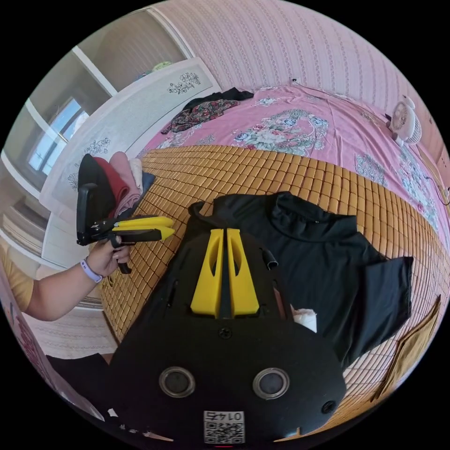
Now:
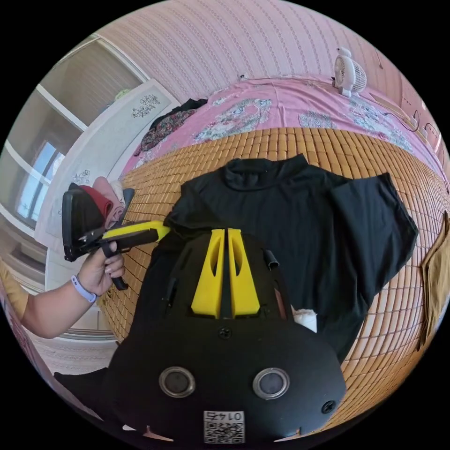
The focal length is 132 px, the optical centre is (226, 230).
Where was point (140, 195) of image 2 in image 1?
[161, 186]
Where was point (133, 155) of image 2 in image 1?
[160, 133]
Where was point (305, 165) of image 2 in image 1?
[355, 232]
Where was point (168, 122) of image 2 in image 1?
[206, 107]
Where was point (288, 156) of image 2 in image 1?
[339, 208]
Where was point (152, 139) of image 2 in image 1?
[185, 121]
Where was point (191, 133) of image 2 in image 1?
[232, 130]
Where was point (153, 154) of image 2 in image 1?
[183, 140]
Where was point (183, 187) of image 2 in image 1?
[216, 200]
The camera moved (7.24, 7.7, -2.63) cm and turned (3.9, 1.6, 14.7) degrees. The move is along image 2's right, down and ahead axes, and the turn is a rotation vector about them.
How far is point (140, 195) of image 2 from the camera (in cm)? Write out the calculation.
In image 1: (161, 186)
Lens distortion: too large to triangulate
Estimated depth ≈ 47.1 cm
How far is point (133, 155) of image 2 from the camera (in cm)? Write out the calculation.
In image 1: (160, 133)
Lens distortion: too large to triangulate
Estimated depth ≈ 82.9 cm
